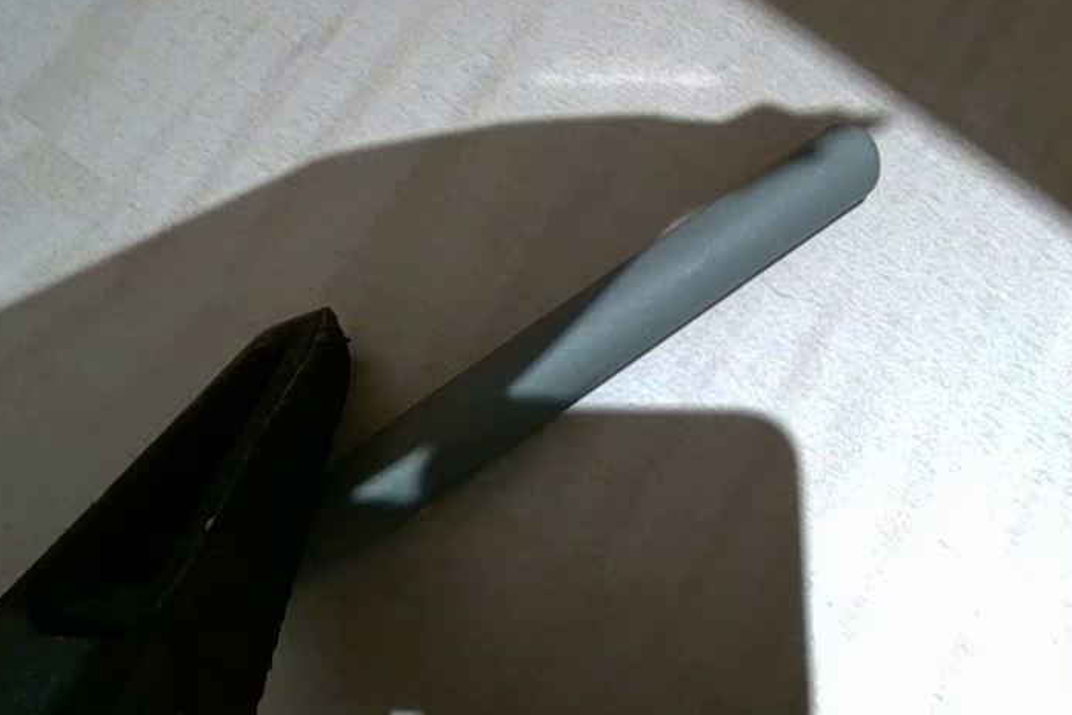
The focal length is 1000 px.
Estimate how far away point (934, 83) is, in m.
0.143
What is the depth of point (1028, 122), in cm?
14.3
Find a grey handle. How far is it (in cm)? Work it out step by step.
Location: (642, 291)
Endpoints: (564, 303), (614, 376)
Size in the image = √((614 - 564)² + (376 - 303)²) = 88 px
Real size ≈ 1.1 cm
Distance from the camera = focal length · real size / size in the image = 1000 · 1.1 / 88 = 12.5 cm
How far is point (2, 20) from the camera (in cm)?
14.1
